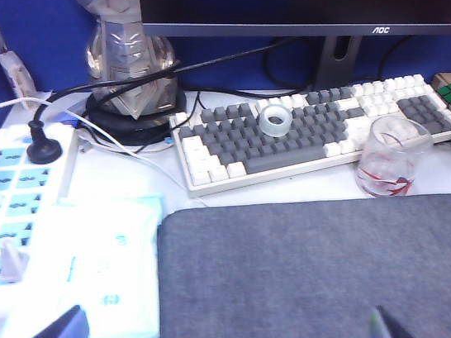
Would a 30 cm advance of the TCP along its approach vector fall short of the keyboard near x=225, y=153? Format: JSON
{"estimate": true}
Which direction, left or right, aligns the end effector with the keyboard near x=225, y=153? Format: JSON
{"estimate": "left"}
